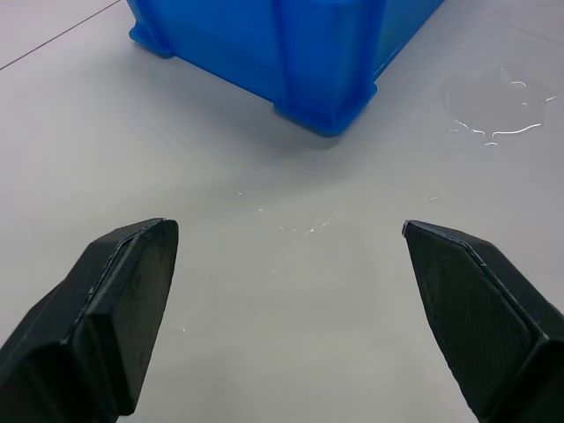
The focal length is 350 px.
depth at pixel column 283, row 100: 8.1 in
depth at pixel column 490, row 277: 2.5 in
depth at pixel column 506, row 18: 9.8 in
